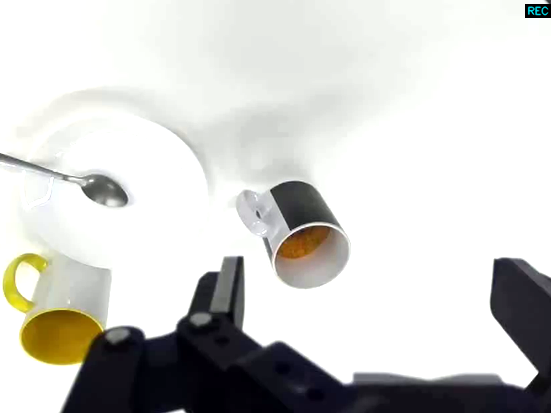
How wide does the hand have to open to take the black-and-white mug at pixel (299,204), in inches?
about 3.2 in
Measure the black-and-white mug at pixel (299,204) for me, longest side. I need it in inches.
about 5.0 in
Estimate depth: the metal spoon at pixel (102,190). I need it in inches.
about 19.2 in
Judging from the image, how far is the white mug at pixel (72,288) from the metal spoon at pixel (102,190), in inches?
about 4.3 in
